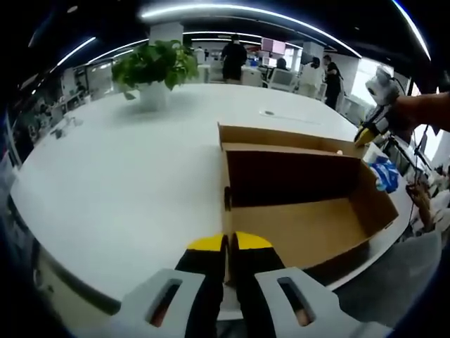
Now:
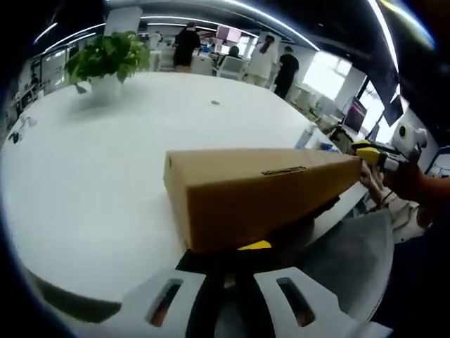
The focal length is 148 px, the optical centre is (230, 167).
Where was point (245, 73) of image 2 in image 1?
[295, 86]
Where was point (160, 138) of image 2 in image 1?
[212, 145]
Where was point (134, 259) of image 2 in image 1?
[163, 269]
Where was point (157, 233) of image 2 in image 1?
hidden
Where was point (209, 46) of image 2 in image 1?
[256, 59]
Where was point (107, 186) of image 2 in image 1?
[149, 188]
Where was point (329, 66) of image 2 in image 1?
[373, 74]
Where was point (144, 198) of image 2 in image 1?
[188, 205]
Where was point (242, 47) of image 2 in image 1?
[289, 59]
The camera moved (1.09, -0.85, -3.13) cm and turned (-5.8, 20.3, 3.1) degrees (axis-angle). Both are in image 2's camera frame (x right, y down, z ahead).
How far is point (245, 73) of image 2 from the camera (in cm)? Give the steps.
Match in image 1: (295, 86)
Lens distortion: too large to triangulate
Depth by eye ≈ 247.7 cm
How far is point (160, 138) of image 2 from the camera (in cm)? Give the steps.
Match in image 1: (212, 145)
Lens distortion: too large to triangulate
Depth by eye ≈ 34.5 cm
